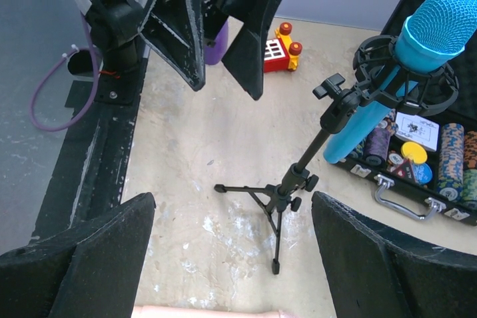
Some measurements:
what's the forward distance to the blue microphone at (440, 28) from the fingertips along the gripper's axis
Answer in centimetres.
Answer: Estimated 13.6 centimetres.
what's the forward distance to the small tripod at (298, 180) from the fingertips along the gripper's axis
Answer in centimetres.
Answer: Estimated 13.9 centimetres.
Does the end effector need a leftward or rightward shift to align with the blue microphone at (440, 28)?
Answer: For the blue microphone at (440, 28), it's right.
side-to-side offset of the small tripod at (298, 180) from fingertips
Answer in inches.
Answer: 3.1 inches to the right or so.
